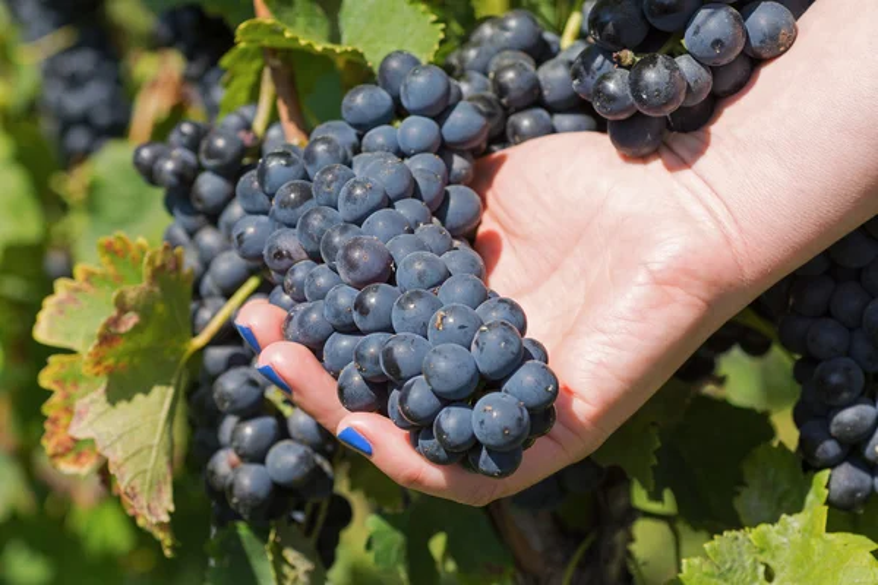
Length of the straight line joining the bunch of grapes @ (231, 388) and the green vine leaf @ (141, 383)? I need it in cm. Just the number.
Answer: 3.0
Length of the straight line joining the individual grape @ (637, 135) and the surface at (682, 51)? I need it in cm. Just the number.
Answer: 2.9
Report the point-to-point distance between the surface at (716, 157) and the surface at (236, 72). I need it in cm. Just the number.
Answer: 18.1
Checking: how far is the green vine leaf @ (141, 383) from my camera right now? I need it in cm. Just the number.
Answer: 49.1
